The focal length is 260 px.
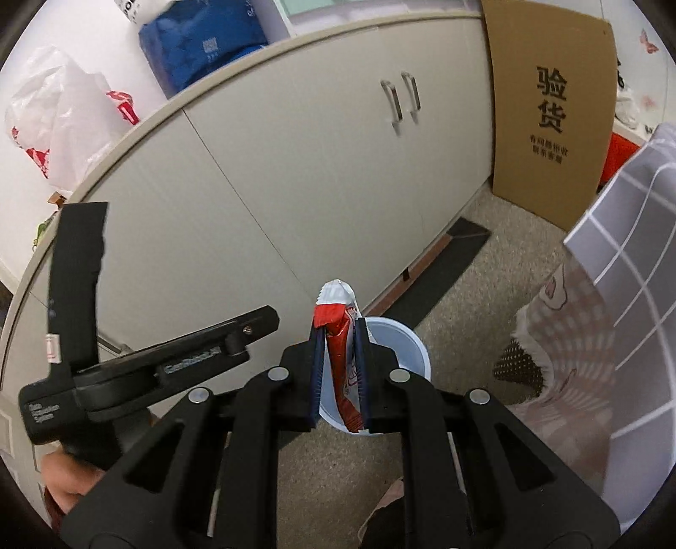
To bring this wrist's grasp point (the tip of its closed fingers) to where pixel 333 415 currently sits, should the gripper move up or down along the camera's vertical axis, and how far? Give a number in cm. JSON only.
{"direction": "down", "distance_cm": 27.4}

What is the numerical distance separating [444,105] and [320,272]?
1.780ft

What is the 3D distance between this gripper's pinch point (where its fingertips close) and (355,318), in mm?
18

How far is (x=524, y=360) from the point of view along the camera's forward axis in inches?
11.09

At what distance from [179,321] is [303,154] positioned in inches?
14.54

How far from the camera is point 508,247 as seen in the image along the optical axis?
807 millimetres

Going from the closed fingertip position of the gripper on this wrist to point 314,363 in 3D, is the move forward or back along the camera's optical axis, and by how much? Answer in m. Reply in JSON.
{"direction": "back", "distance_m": 0.042}

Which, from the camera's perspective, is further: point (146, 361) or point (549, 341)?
point (549, 341)

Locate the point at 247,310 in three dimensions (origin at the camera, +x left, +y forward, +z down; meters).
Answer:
(0.185, 0.493, 0.101)

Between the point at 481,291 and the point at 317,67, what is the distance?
2.519ft

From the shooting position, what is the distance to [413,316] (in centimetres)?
78.7

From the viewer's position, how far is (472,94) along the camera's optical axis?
61.0 cm

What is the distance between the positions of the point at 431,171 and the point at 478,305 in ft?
1.427

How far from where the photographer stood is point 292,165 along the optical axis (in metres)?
0.406

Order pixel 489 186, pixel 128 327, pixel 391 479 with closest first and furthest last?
pixel 128 327 → pixel 391 479 → pixel 489 186

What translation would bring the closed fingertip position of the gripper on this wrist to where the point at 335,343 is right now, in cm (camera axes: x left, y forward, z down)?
(0.3, -2.1, -0.1)

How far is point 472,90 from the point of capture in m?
0.601

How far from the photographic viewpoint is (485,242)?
853 mm

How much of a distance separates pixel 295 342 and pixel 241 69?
60.7 centimetres

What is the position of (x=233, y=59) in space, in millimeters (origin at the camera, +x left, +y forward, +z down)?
(206, 363, -390)

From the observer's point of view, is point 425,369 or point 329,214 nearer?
point 425,369

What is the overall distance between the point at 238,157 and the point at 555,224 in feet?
3.650

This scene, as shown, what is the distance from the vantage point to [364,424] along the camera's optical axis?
66mm

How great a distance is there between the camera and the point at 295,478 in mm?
559

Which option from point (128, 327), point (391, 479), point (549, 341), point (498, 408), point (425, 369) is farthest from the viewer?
point (391, 479)

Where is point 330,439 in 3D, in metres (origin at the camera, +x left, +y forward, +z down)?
(0.026, 0.619, 0.514)

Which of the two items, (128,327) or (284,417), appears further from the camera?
(128,327)
